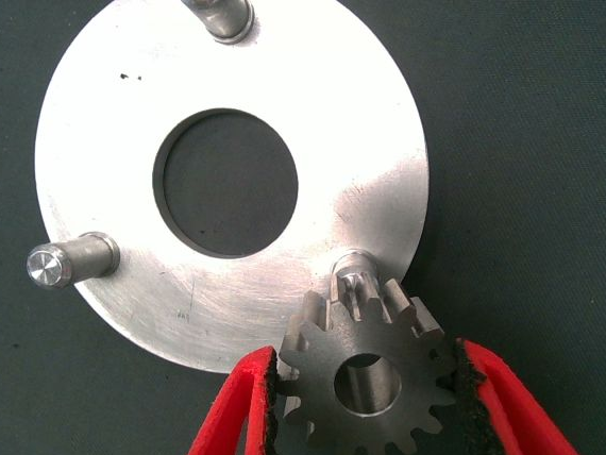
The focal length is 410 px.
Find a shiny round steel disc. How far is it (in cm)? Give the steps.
Location: (145, 68)
Edges: (37, 186), (426, 186)
Span in pixels = 426 − 37 = 389 px
Actual span ≈ 13.2 cm
Distance from the camera = focal length × actual span ÷ span in pixels = 410 × 13.2 ÷ 389 = 13.9 cm
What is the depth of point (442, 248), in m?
0.142
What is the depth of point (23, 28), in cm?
13.9
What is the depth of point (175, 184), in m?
0.144
